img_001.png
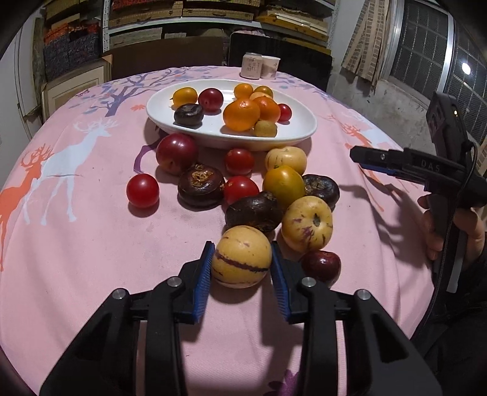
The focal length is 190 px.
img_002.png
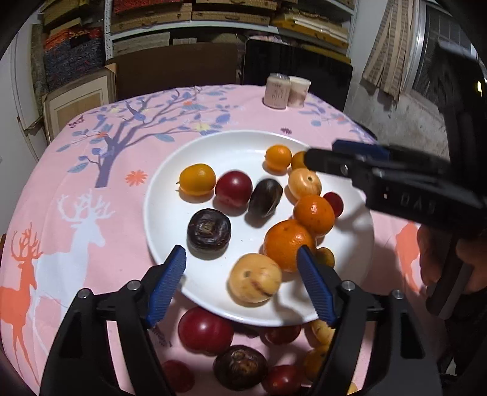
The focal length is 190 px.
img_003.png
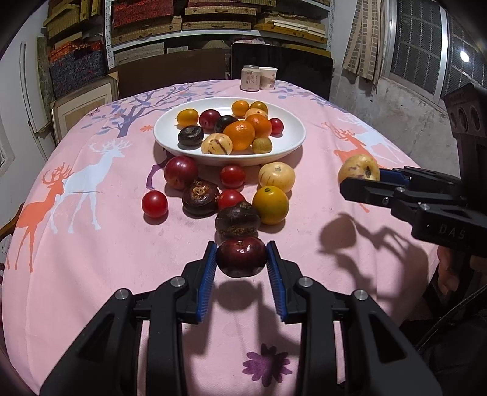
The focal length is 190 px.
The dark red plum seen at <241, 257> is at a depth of 101 mm.
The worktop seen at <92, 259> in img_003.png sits 142 mm from the camera.
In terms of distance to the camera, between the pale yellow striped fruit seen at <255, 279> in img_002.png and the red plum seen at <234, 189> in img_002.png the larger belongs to the red plum.
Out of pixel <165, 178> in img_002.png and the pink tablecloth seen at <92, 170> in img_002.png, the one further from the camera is the pink tablecloth seen at <92, 170> in img_002.png.
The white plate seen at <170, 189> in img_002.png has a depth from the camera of 198 mm.
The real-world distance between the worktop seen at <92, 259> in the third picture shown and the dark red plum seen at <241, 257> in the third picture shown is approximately 163 mm.
